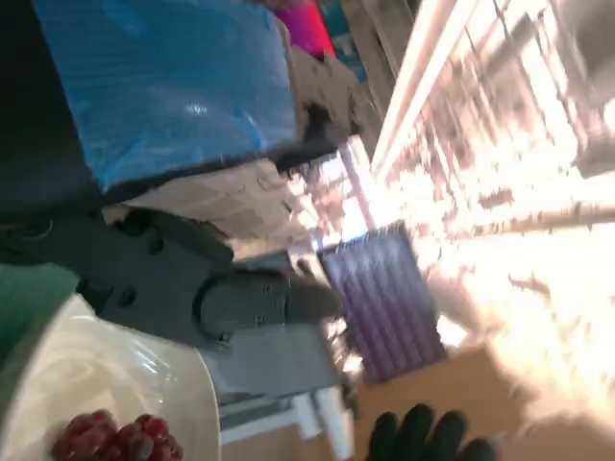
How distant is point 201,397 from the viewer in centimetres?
39.6

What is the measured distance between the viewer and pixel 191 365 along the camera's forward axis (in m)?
0.400

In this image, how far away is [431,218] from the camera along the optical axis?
5.199 meters

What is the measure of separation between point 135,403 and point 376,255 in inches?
45.53

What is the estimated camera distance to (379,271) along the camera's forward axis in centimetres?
142.2

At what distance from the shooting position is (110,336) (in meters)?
0.338

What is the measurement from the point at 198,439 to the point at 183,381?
5.9 centimetres

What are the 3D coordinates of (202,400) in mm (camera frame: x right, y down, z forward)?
(-110, 177, 395)

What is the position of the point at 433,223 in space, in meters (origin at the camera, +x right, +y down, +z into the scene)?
(1.763, -0.134, 5.203)

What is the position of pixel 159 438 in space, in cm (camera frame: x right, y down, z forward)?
(-11.1, 15.5, 28.1)

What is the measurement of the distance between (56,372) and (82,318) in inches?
1.64

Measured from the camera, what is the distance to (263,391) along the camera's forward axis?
117.1cm

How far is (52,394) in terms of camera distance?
272mm

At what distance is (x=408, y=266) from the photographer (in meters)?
1.423

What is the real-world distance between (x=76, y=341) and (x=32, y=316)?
3.7cm

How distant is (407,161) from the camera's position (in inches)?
203.73

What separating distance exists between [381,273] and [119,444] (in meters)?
1.228
